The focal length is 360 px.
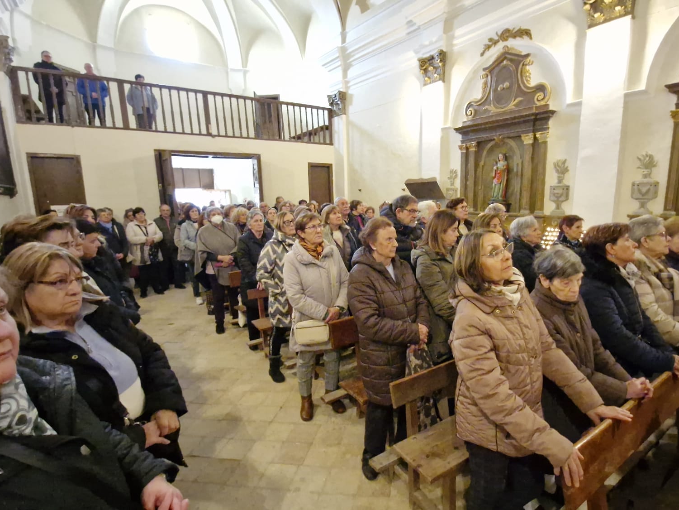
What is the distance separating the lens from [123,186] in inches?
363

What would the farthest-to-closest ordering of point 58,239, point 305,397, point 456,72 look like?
point 456,72 > point 305,397 > point 58,239

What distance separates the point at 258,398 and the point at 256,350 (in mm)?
1108

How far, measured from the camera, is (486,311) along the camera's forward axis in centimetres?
149

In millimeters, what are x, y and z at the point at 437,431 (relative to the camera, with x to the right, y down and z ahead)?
(589, 1039, 2061)

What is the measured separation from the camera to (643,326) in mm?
2054

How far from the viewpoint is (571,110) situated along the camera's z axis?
605 cm

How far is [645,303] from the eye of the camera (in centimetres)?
213

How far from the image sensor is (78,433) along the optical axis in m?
1.16

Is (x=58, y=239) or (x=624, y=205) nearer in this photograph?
(x=58, y=239)

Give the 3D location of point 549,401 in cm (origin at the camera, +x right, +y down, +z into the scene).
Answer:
(112, 78, 178)

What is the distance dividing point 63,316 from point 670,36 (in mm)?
7639

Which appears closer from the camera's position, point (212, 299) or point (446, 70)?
point (212, 299)

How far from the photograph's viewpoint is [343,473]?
94.5 inches

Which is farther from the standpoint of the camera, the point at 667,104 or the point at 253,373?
the point at 667,104

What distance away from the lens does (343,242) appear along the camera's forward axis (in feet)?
13.8

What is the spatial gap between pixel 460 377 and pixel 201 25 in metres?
16.8

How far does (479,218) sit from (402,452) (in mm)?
1906

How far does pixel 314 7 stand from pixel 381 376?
41.2 ft

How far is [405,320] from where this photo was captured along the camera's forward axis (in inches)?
89.7

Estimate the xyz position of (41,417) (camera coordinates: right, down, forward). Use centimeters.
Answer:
(-84, 46, 114)

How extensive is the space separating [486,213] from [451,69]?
21.0 ft

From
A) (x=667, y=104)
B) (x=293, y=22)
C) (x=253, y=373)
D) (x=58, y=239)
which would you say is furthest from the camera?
(x=293, y=22)
